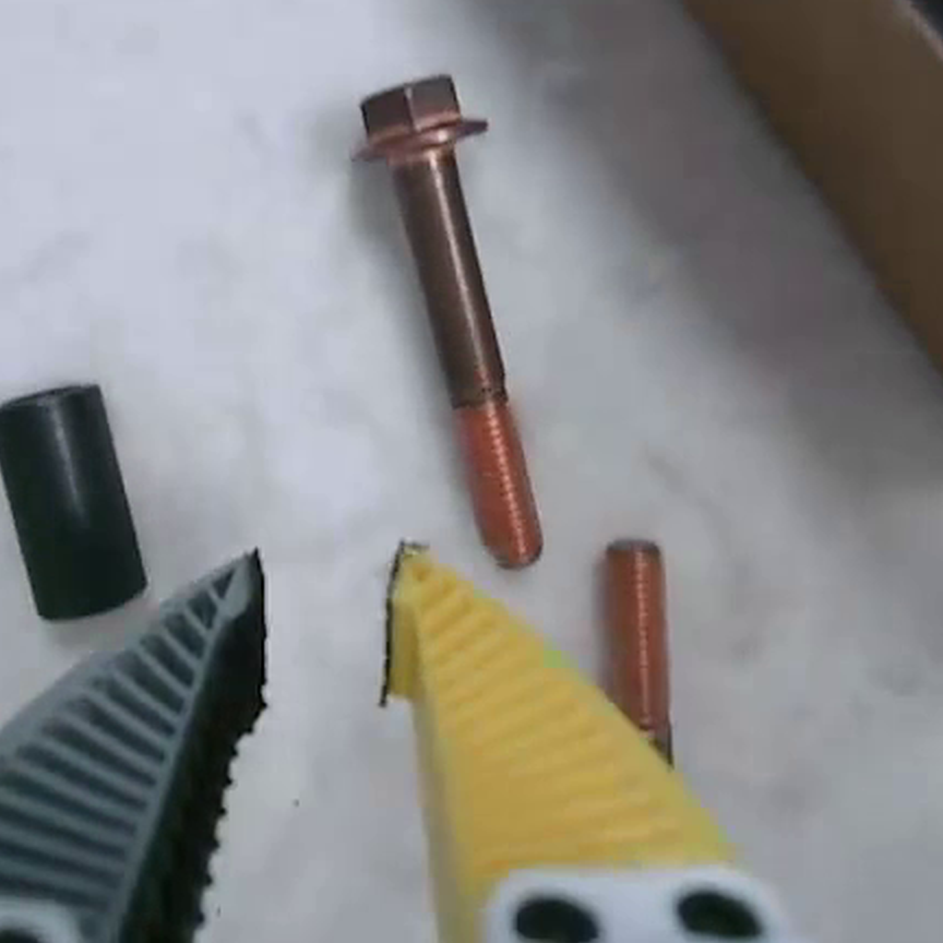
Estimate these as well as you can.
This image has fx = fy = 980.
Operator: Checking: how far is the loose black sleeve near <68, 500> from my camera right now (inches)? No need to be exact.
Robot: 6 in.
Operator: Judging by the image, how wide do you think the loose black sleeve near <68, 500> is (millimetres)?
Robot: 18 mm.
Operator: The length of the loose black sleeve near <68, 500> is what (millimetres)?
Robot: 36 mm.
